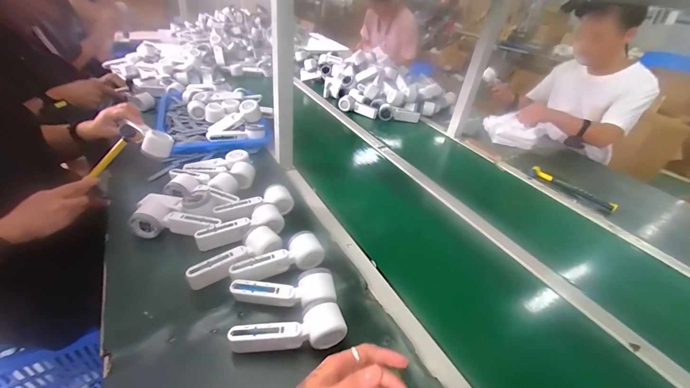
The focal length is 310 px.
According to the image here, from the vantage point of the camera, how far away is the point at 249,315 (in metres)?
0.505

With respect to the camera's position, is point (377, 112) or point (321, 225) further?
point (377, 112)

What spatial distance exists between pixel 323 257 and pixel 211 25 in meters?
1.895

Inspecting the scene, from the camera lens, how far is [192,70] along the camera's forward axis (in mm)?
1284

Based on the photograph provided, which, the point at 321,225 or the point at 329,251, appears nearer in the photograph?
the point at 329,251

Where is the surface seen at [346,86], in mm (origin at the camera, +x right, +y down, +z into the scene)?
(5, -474, 1362)

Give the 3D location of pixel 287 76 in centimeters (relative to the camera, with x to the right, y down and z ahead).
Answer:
(-14.5, -29.6, 77.7)

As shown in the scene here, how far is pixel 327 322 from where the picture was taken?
0.457 meters

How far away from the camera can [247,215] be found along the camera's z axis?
2.138ft

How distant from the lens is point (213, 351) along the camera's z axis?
454 mm

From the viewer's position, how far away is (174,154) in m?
0.795

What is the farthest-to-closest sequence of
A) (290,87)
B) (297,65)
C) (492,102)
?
1. (297,65)
2. (492,102)
3. (290,87)

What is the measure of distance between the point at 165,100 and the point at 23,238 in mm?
665

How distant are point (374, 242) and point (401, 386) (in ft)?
1.185

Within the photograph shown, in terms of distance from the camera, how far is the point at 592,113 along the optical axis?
130.4 centimetres

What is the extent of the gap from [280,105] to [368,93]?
0.623 metres

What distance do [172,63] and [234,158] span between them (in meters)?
0.774

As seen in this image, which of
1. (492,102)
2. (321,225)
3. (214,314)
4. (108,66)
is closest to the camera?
(214,314)

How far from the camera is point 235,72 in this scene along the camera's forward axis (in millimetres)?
1444

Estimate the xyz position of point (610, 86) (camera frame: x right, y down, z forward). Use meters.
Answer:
(1.067, -0.433, 1.239)

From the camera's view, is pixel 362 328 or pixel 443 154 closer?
pixel 362 328

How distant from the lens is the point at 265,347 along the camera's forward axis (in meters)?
0.455

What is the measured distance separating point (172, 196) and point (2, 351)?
21.86 inches
